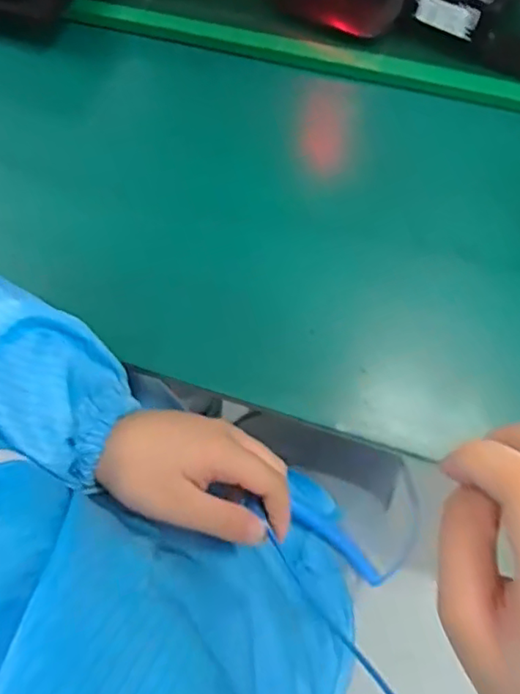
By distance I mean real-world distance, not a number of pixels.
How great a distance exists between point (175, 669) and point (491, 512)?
12.8 centimetres

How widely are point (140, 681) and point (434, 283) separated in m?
0.319

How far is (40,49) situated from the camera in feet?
1.465

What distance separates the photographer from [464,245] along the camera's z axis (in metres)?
0.424

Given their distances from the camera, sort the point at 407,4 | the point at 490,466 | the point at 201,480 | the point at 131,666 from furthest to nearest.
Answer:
the point at 407,4 → the point at 201,480 → the point at 131,666 → the point at 490,466

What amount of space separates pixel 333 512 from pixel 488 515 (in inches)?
11.18

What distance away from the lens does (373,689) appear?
0.866 m

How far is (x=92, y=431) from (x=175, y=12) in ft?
1.193

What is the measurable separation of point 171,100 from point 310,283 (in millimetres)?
194

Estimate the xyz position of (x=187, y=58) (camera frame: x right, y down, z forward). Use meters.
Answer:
(-0.063, -0.253, 0.440)

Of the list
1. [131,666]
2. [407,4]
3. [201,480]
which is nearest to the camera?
[131,666]

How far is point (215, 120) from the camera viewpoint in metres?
0.437

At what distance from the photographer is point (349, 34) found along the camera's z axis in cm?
43.0

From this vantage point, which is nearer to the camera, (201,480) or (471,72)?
(201,480)

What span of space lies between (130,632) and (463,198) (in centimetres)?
36.2

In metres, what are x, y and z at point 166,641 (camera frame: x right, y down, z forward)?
(-0.035, 0.106, 0.242)

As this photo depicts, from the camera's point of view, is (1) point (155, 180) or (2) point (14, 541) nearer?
(2) point (14, 541)

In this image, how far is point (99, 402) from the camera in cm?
33.3

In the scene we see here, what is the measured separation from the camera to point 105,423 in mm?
331

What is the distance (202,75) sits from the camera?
0.438 metres

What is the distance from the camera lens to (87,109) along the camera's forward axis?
0.427 metres

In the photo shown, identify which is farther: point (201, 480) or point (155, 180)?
point (155, 180)

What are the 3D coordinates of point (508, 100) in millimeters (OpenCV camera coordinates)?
(206, -204, 422)
